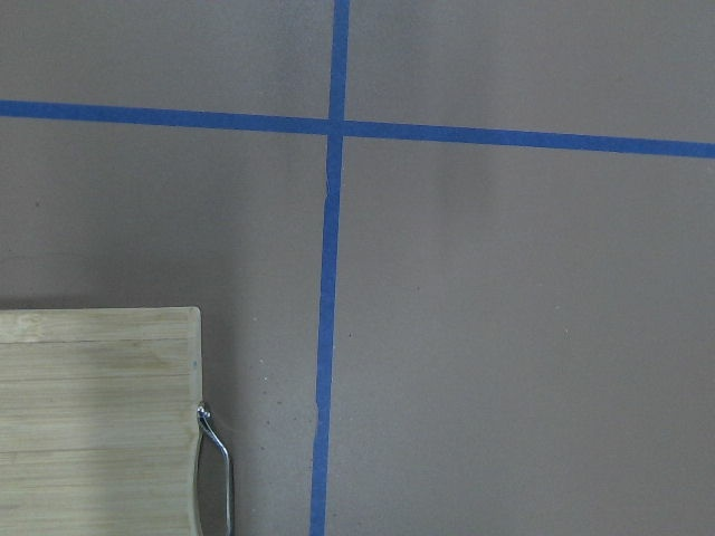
For this image, determine the depth of the surface at x=571, y=210. [centimeters] Reply in plain English.
The estimated depth of the surface at x=571, y=210 from the camera is 35.6 centimetres.
The surface at x=362, y=347 is how far from the camera (centimeters)? Reply in plain English.
Measured from the camera, the surface at x=362, y=347 is 35.0 centimetres away.
Estimate the true distance between the surface at x=428, y=45 and the surface at x=362, y=347. [centimeters] Reply in plain English.
A string stretched from the surface at x=428, y=45 to the surface at x=362, y=347 would measure 20.7 centimetres.
What's the z-distance of the surface at x=250, y=216 from the camera (centimeters)? Reply in plain English.
The photo places the surface at x=250, y=216 at a depth of 33.9 centimetres.
Give the 3D distance separating the surface at x=250, y=216 and the surface at x=677, y=155. [centimeters] Reply in plain English.
The real-world distance between the surface at x=250, y=216 and the surface at x=677, y=155 is approximately 29.9 centimetres.
